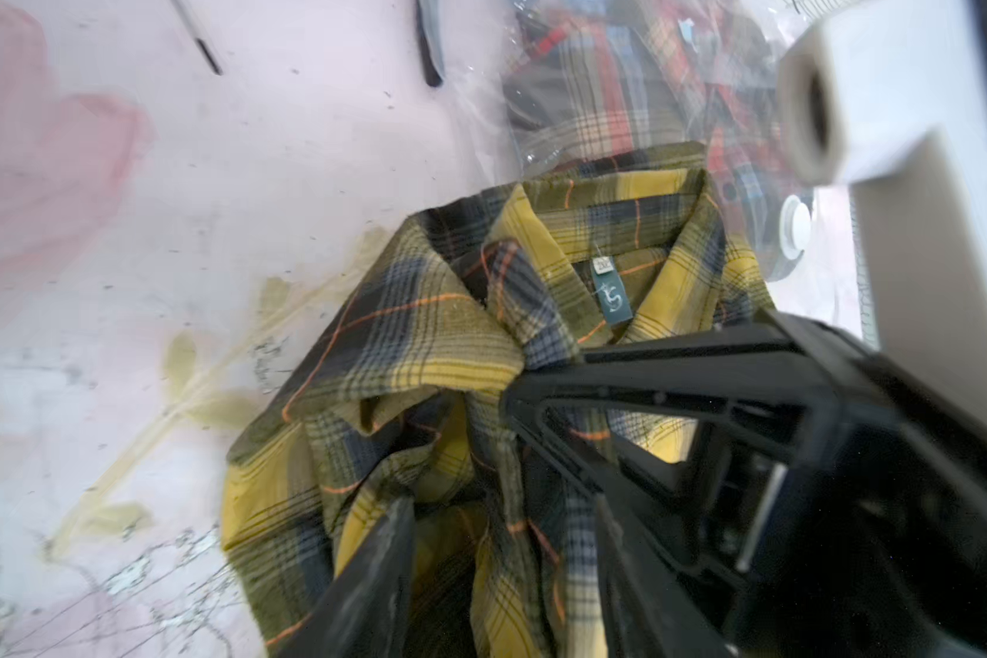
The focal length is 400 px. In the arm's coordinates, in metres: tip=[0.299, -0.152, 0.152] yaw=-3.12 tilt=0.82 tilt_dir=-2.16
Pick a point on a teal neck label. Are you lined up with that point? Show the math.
Teal neck label: at (614, 297)
Where the gripper would land if lowered straight down: (397, 454)
Offset right in the picture ≈ 0.108 m
Offset up in the picture ≈ 0.070 m
Picture right, in the arm's axes = (cos(yaw), sin(yaw)) = (cos(-3.12), sin(-3.12)) = (-1.000, -0.022)
Picture up, in the arm's axes = (-sin(yaw), cos(yaw)) = (0.022, -1.000)
Move = offset right × picture right + offset up × picture up = 0.108 × (-1.000, -0.022) + 0.070 × (0.022, -1.000) = (-0.106, -0.072) m
Target = tip + move = (0.299, -0.152) + (-0.106, -0.072) = (0.193, -0.224) m
Length of the move = √((-0.106)² + (-0.072)²) = 0.128 m
Lined up (within 0.02 m)? 0.128 ≥ 0.02, so no
